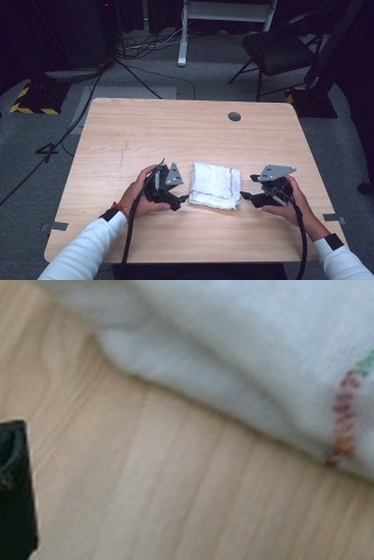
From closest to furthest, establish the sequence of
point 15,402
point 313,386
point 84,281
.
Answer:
point 313,386, point 84,281, point 15,402

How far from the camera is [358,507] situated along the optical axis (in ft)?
0.461

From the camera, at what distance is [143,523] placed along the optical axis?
0.151 metres

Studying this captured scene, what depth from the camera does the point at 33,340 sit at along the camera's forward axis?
18.9 centimetres

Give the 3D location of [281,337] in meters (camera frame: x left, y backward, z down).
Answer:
(-0.022, -0.137, -0.019)

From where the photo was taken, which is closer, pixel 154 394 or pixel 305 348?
pixel 305 348

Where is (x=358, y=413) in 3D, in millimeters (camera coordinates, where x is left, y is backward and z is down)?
(-39, -131, -1)

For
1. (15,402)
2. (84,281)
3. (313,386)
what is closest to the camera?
(313,386)

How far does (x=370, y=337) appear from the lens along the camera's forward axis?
0.132 meters

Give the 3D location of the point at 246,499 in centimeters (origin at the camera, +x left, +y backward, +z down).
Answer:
(-1.5, -14.8, 2.0)

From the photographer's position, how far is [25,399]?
17.8 centimetres

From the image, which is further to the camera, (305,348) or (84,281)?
(84,281)

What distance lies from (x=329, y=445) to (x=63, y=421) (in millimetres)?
77

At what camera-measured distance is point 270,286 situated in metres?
0.140

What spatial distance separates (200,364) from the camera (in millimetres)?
155

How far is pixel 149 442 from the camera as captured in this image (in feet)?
0.531

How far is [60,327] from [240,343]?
7.1 centimetres

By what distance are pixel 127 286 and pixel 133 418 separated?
3.6cm

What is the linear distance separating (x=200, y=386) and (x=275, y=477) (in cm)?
3.2

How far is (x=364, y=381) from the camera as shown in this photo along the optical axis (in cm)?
12.9

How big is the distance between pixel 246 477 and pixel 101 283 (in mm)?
62
